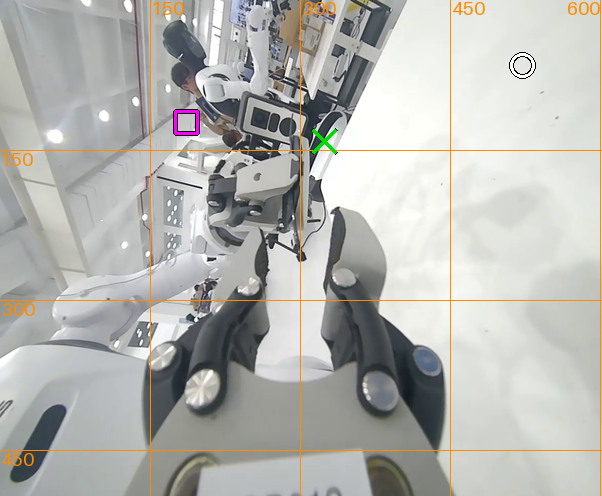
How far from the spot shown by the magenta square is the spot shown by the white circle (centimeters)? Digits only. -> 669.2
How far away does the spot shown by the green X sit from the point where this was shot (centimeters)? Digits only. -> 165.1
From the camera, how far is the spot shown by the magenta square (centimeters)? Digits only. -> 539.7
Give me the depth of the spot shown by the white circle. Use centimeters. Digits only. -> 18.1
